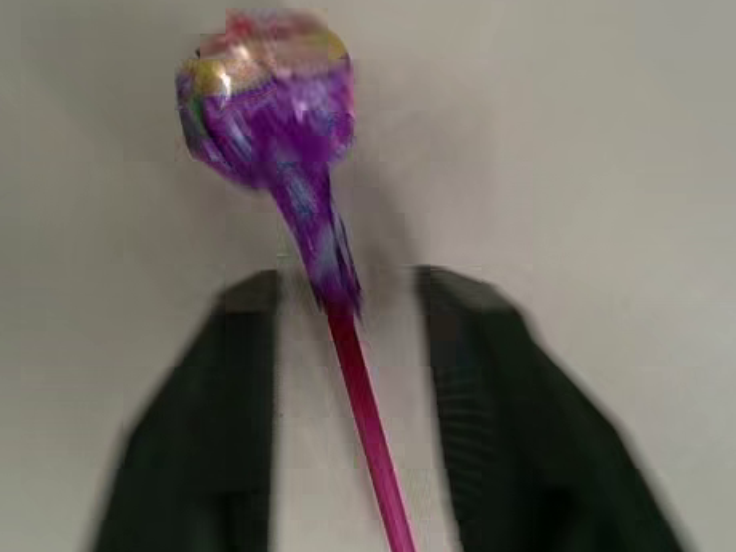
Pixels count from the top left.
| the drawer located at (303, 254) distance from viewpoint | not found |
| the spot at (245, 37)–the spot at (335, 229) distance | 2.9 centimetres |
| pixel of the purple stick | (282, 119) |
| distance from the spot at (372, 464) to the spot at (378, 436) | 0.4 centimetres |
